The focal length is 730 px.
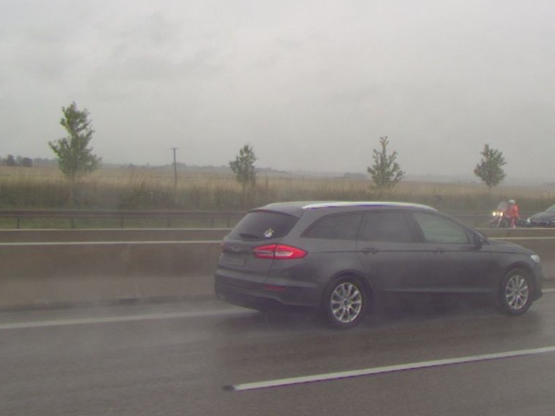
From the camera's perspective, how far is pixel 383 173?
46336 mm

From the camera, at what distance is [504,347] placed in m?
7.27

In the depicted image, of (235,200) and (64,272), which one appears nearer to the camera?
(64,272)

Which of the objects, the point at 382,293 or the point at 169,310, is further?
the point at 382,293

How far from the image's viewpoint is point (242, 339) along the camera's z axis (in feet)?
25.0

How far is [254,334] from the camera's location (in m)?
7.69

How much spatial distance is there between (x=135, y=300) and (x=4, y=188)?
24.6m

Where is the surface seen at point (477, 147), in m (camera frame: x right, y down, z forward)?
(14.19, -4.14, 51.39)

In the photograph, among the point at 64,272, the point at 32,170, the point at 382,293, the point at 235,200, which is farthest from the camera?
the point at 235,200

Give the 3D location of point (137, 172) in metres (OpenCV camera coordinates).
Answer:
(-6.45, -1.56, 33.30)

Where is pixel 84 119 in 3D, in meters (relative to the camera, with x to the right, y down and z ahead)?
(-9.75, -4.28, 36.52)

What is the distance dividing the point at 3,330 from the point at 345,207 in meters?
31.0

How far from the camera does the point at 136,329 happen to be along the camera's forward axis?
23.2 ft

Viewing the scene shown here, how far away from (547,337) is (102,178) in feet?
88.2

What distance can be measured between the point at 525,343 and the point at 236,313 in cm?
304

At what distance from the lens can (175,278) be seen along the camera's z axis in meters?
7.34

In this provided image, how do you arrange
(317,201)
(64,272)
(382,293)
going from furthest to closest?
(317,201), (382,293), (64,272)

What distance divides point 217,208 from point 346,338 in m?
23.4

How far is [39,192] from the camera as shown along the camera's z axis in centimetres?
3028

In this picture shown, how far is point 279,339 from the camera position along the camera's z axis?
7.59m

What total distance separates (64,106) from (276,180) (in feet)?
37.0

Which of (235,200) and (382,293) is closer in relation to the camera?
(382,293)

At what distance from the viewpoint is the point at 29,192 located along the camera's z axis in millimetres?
30053
